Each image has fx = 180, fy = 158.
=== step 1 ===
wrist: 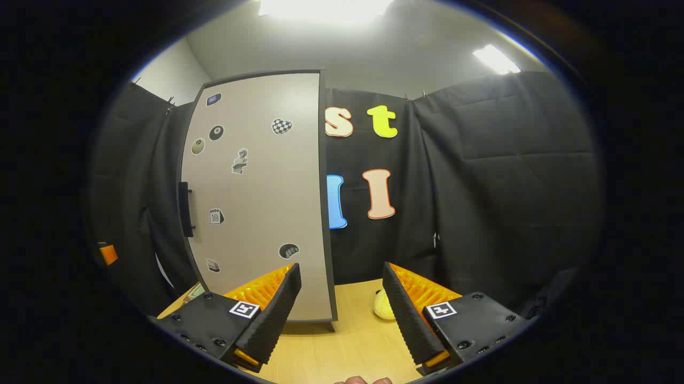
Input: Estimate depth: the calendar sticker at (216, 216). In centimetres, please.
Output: 31.7
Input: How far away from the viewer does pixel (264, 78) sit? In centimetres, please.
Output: 32.8
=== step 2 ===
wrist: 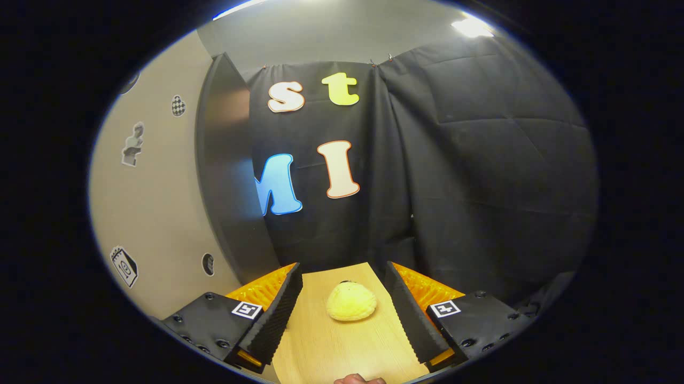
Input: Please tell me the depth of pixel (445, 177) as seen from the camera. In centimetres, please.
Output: 64.7
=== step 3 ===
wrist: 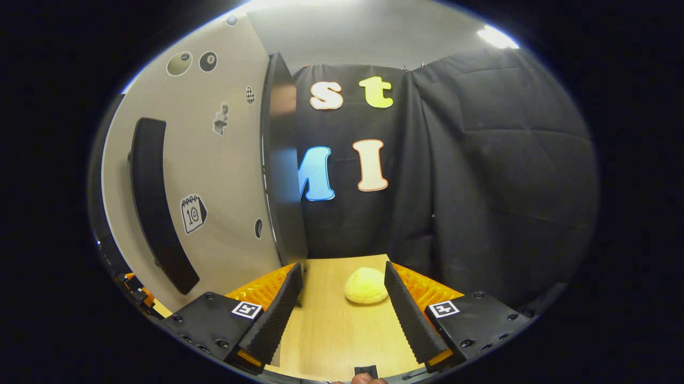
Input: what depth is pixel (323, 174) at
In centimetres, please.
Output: 74.8
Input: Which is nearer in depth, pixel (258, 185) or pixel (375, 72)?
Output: pixel (258, 185)
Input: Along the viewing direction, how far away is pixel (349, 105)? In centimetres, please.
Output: 76.3
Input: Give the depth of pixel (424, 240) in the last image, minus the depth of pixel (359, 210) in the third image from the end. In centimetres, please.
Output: -14.4
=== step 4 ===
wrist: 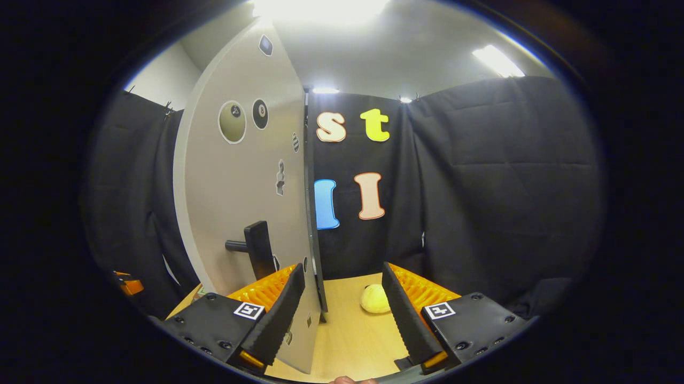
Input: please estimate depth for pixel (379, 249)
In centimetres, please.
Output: 94.0
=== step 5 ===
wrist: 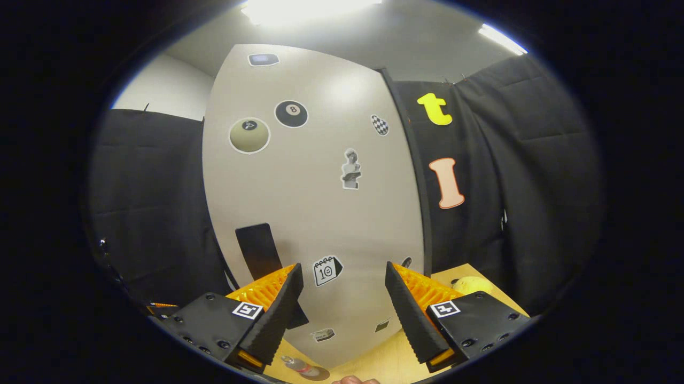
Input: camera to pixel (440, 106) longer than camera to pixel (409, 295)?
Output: yes
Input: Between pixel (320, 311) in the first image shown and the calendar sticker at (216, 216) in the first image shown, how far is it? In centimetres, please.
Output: 40.3
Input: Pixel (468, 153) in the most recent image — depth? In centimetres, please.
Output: 71.4
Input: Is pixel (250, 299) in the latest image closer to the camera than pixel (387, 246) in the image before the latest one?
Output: yes
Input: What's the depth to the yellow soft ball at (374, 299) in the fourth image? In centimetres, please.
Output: 49.8
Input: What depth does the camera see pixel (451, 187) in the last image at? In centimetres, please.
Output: 73.0
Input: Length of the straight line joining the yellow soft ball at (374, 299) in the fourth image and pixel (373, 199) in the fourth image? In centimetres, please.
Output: 58.5
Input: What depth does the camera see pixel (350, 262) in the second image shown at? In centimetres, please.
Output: 90.3
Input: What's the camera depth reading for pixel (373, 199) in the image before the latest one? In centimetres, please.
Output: 92.2
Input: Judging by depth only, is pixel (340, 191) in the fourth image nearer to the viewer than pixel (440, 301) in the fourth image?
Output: no
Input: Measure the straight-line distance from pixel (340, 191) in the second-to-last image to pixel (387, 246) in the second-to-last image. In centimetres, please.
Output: 47.3
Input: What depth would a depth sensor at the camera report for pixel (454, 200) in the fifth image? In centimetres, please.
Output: 72.7
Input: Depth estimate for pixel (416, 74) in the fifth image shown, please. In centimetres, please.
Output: 77.7
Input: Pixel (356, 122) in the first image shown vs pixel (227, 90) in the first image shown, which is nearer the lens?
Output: pixel (227, 90) in the first image shown
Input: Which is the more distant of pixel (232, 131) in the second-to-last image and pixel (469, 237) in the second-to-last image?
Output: pixel (469, 237) in the second-to-last image
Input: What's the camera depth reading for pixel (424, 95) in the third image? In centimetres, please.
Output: 72.0
